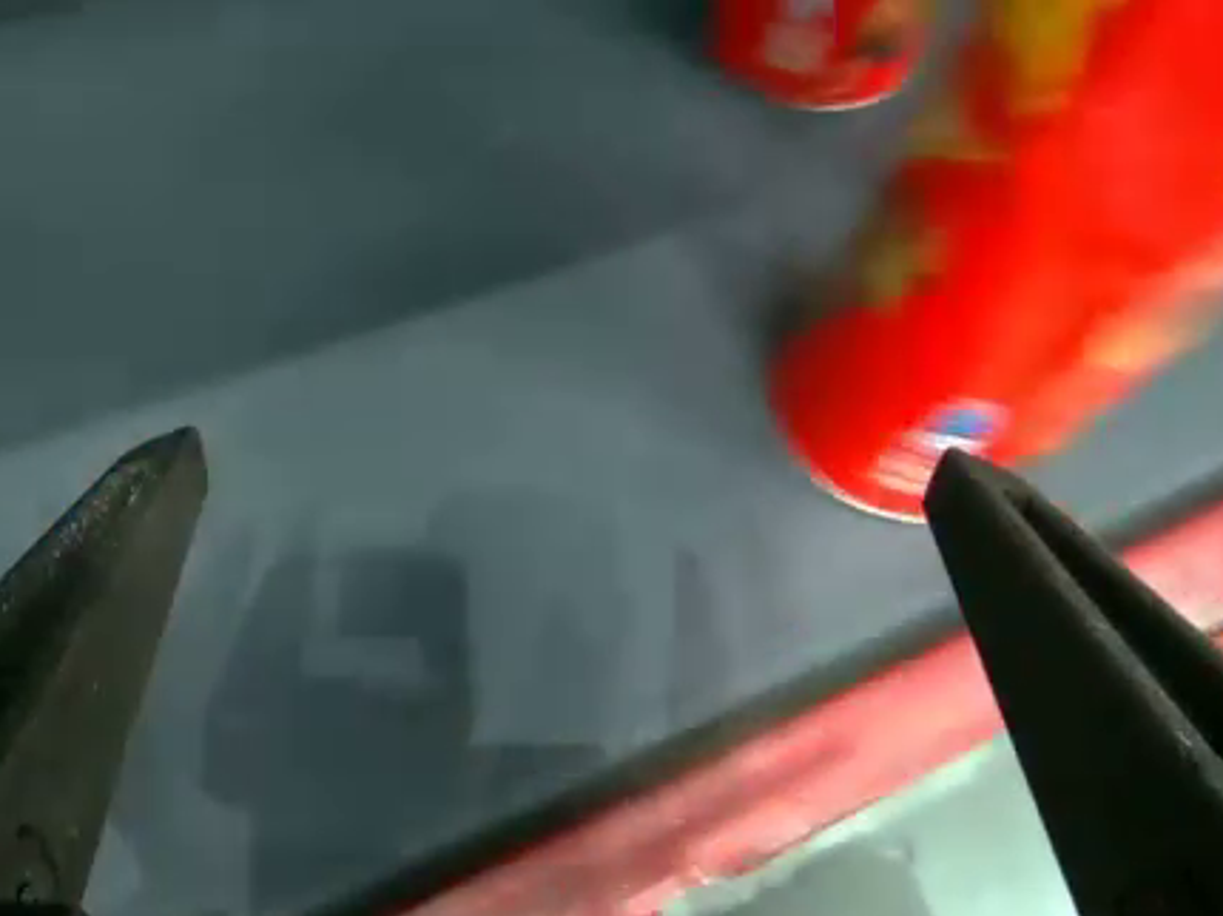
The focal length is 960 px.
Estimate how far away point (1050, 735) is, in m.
0.10
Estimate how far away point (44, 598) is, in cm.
9.3
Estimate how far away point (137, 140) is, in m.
0.28
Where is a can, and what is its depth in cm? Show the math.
Position in the image: (823, 52)
Endpoints: (715, 55), (917, 55)
Apparent size = 917 - 715 = 202 px
Actual size: about 6.1 cm
Depth = focal length * actual size / apparent size = 960 * 6.1 / 202 = 29.0 cm
